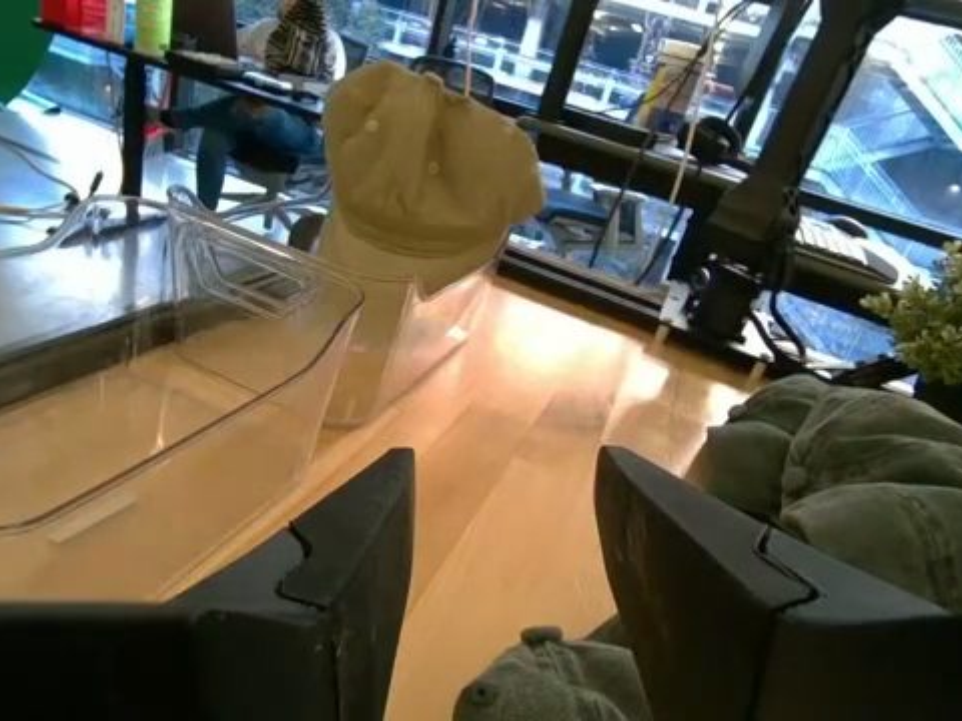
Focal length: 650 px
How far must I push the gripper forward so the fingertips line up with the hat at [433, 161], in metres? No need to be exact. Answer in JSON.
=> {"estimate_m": 0.41}
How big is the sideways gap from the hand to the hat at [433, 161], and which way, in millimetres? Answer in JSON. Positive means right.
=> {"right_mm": -24}
